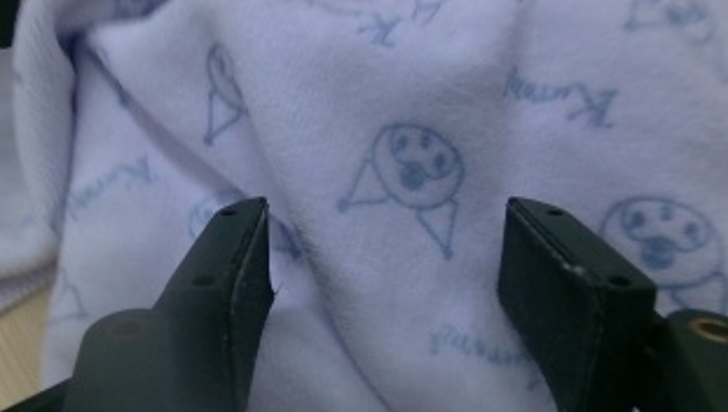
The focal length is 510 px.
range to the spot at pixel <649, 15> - 15 centimetres
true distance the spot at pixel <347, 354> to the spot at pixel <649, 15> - 13 centimetres
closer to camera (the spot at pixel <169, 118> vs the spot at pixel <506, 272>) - the spot at pixel <506, 272>
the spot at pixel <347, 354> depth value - 11 centimetres
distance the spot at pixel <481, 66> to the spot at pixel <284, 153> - 5 centimetres
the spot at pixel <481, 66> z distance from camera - 13 centimetres
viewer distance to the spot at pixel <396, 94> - 12 centimetres
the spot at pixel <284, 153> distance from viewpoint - 12 centimetres
